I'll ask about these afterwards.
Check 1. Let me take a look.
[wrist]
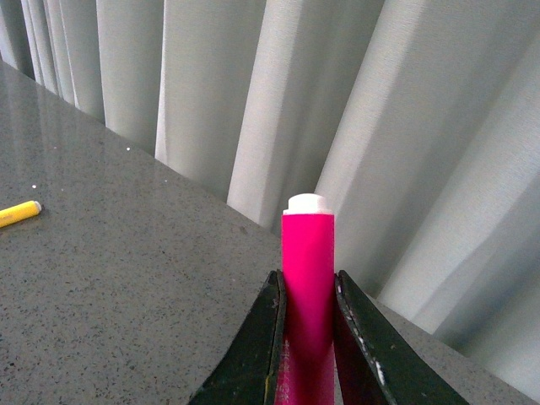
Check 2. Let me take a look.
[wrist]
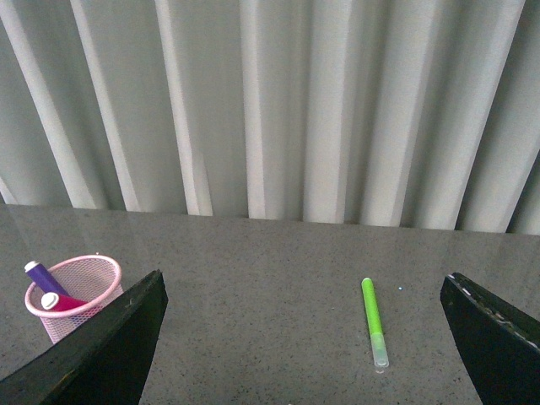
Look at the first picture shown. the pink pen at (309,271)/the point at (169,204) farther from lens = point at (169,204)
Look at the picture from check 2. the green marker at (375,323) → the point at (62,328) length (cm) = 34
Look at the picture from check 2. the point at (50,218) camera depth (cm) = 66
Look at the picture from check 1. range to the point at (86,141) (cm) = 53
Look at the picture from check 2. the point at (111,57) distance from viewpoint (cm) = 53
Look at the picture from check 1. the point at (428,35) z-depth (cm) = 26
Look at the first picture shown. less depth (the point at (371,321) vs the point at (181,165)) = point at (371,321)
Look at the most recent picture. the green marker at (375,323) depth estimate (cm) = 41
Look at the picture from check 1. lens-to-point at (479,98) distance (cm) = 30
